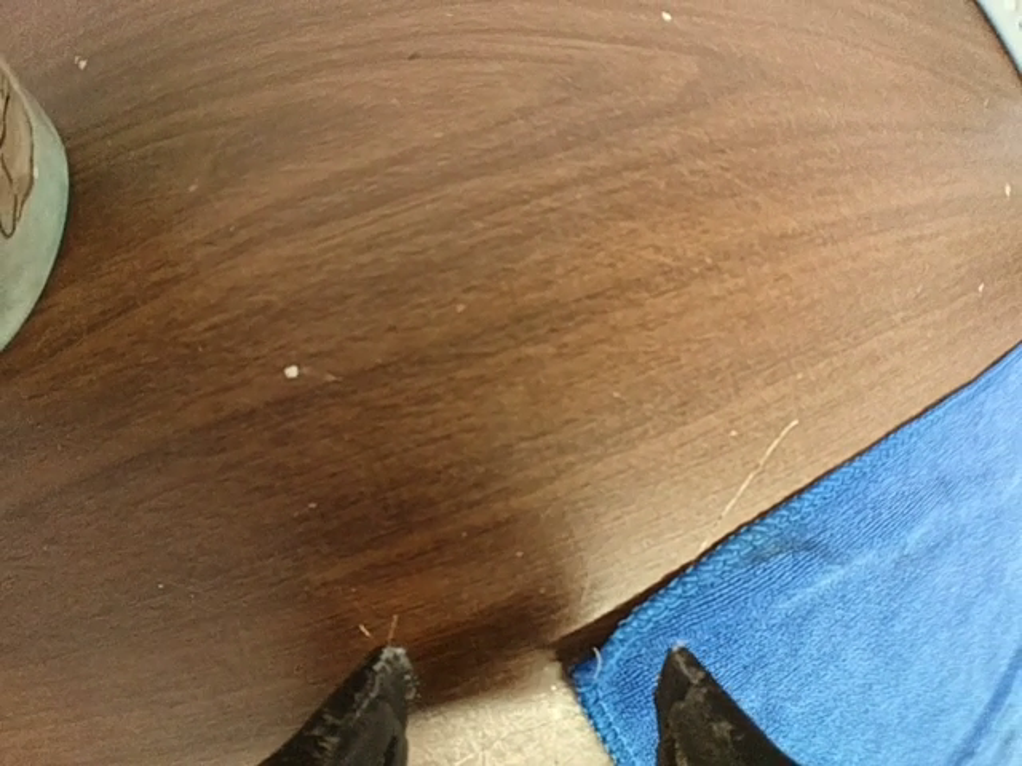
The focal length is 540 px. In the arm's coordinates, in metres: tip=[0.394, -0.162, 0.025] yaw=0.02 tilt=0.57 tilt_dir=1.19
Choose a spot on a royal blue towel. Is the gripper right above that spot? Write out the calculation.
Royal blue towel: pixel (856, 618)
Going straight down, the gripper lands at: (510, 646)
Gap right in the image ≈ 0.107 m
Gap up in the image ≈ -0.010 m, ignoring height (the point only appears above the landing spot because of the viewpoint)
Image right, in the arm's axes = (cos(yaw), sin(yaw)) = (cos(0.02), sin(0.02)) = (1.000, 0.020)
Image up, in the arm's axes = (-sin(yaw), cos(yaw)) = (-0.020, 1.000)
Move = gap right × image right + gap up × image up = 0.107 × (1.000, 0.020) + (-0.010) × (-0.020, 1.000) = (0.107, -0.008) m
Target = tip + move = (0.394, -0.162) + (0.107, -0.008) = (0.501, -0.170) m
Distance to move = √(0.107² + (-0.008)²) = 0.107 m
Lined up (within 0.02 m)? 0.107 ≥ 0.02, so no
